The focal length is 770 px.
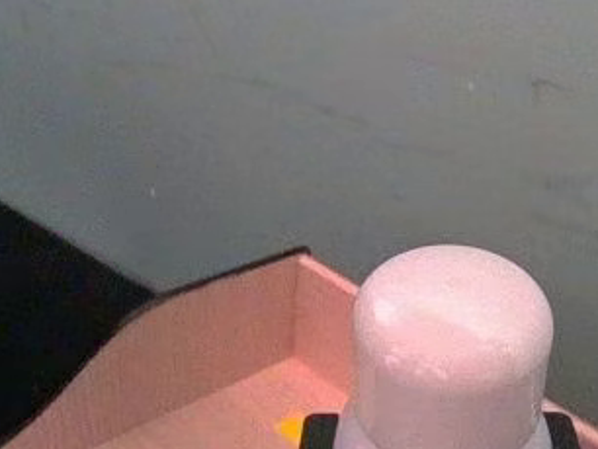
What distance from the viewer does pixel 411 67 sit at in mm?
363

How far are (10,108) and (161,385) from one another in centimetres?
40.5

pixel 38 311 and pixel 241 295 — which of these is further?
pixel 38 311

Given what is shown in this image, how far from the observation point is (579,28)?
297 millimetres

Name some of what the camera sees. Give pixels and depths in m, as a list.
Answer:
- bottle (442, 434): 0.121 m

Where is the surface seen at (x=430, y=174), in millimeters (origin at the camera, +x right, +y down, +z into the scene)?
(66, -25, 375)

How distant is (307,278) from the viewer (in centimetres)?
34.6

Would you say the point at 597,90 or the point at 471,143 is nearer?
the point at 597,90

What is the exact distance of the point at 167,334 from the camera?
0.317 metres

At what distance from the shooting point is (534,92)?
321 mm

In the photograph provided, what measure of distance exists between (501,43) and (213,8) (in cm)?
18.8

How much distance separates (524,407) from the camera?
0.402ft

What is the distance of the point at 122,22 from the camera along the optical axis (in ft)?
1.682

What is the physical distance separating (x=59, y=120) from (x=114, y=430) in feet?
1.137

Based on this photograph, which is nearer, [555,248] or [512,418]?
[512,418]

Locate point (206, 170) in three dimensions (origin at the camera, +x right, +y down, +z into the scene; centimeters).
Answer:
(-5.7, -3.5, 50.0)

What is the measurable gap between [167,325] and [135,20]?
257 millimetres

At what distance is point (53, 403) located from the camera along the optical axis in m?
0.296
